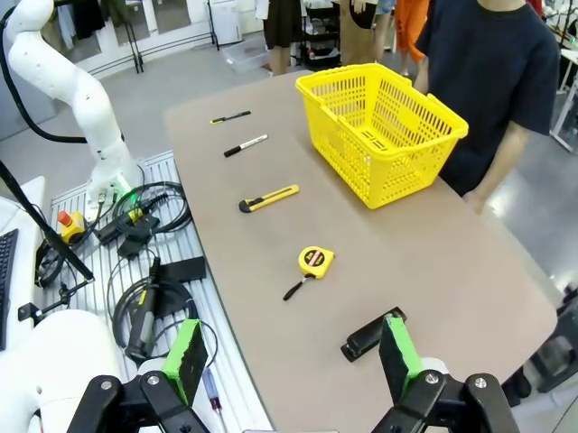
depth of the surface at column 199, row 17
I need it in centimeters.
359.4 cm
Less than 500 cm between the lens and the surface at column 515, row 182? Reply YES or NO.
YES
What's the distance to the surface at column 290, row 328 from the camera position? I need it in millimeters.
548 mm
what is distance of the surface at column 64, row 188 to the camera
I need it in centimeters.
222.4 cm
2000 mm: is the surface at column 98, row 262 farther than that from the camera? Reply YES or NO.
NO
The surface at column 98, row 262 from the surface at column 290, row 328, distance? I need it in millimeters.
620 mm
